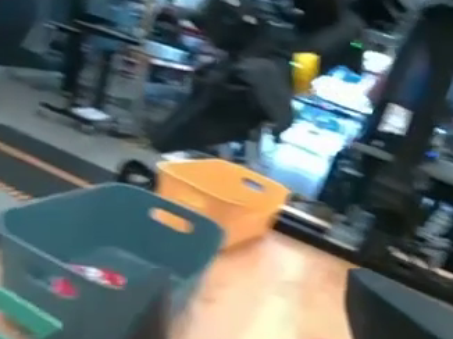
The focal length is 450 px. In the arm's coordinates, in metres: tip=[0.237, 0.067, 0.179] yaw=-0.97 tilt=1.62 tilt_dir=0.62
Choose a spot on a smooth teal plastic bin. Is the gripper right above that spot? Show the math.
Smooth teal plastic bin: pixel (107, 227)
Where the gripper would land: below the image
Gap right in the image ≈ -0.101 m
Gap up in the image ≈ 0.373 m
Image right, in the arm's axes = (cos(yaw), sin(yaw)) = (cos(-0.97), sin(-0.97)) = (0.565, -0.825)
Image up, in the arm's axes = (-sin(yaw), cos(yaw)) = (0.825, 0.565)
Move = gap right * image right + gap up * image up = -0.101 * (0.565, -0.825) + 0.373 * (0.825, 0.565) = (0.251, 0.294) m
Goal = tip + move = (0.237, 0.067) + (0.251, 0.294) = (0.488, 0.361) m
Length of the move = sqrt(0.251^2 + 0.294^2) = 0.387 m
Lined up (within 0.02 m)? 0.387 >= 0.02, so no
